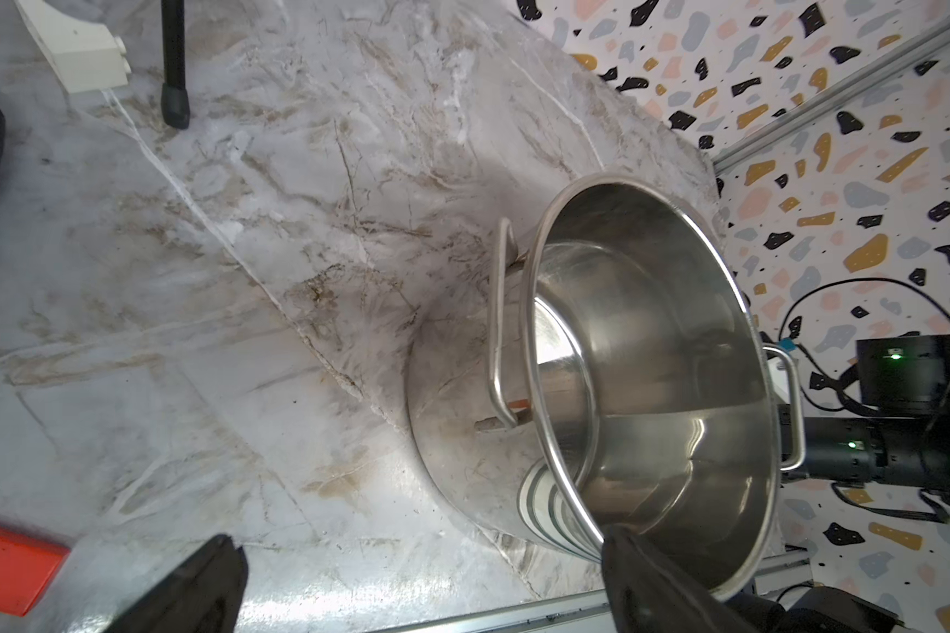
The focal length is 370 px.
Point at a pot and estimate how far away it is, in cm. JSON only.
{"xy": [592, 411], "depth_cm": 41.2}
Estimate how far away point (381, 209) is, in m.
0.35
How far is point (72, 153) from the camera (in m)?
0.25
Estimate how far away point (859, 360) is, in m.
0.47
